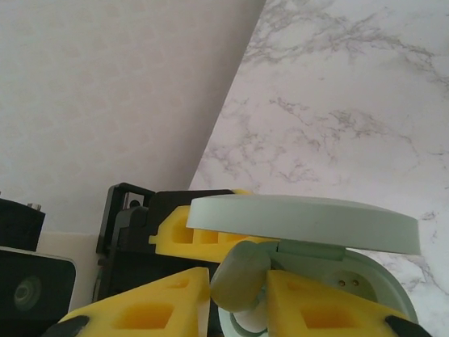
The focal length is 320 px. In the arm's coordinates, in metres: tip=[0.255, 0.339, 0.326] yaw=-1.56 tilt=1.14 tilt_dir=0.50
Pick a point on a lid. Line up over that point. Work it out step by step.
Lid: pixel (330, 221)
Where the gripper would land: (238, 282)
Offset right in the picture ≈ 0.040 m
Offset up in the picture ≈ 0.008 m
Picture right, in the arm's axes = (cos(yaw), sin(yaw)) = (cos(-1.56), sin(-1.56)) = (0.011, -1.000)
Picture up, in the arm's axes = (-sin(yaw), cos(yaw)) = (1.000, 0.011)
Move = offset right * picture right + offset up * picture up = 0.040 * (0.011, -1.000) + 0.008 * (1.000, 0.011) = (0.008, -0.040) m
Goal = tip + move = (0.255, 0.339) + (0.008, -0.040) = (0.263, 0.299) m
Distance to move = sqrt(0.008^2 + (-0.040)^2) = 0.041 m
Lined up before moving (within 0.02 m)? 0.041 >= 0.02, so no
